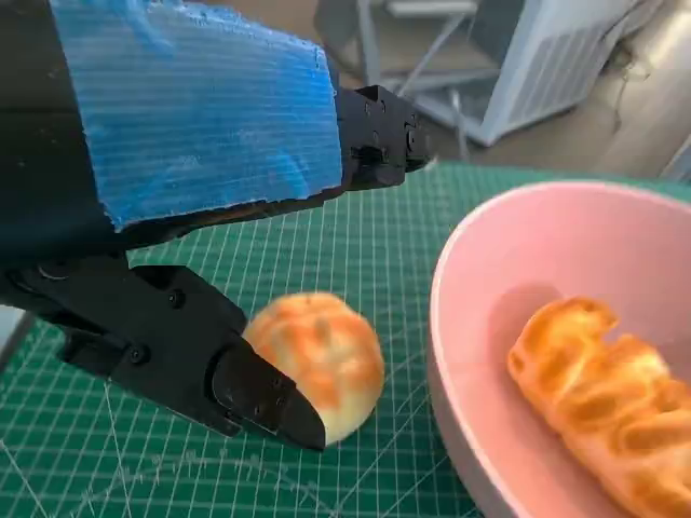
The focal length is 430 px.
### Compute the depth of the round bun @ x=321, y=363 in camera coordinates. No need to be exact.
About 19 centimeters

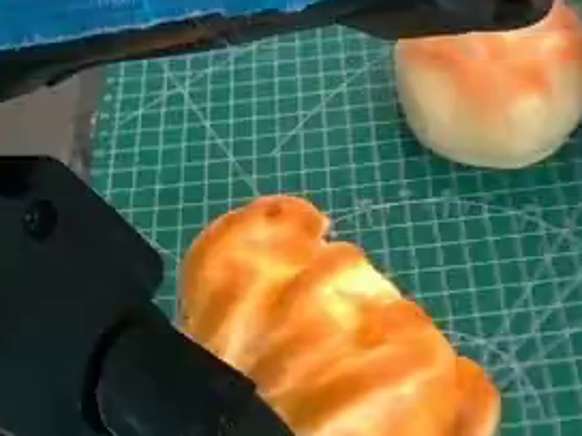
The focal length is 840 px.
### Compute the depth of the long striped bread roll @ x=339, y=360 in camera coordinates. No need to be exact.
About 25 centimeters

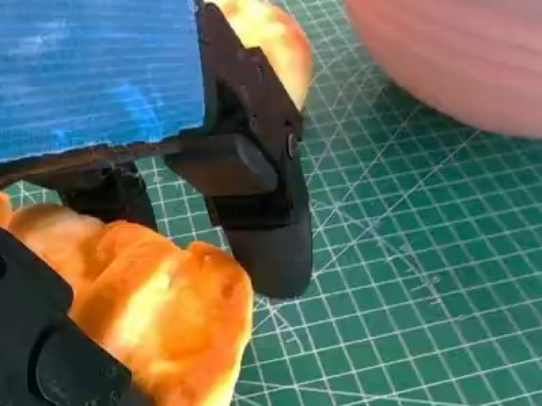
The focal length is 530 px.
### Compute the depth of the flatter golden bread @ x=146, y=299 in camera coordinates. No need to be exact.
About 13 centimeters

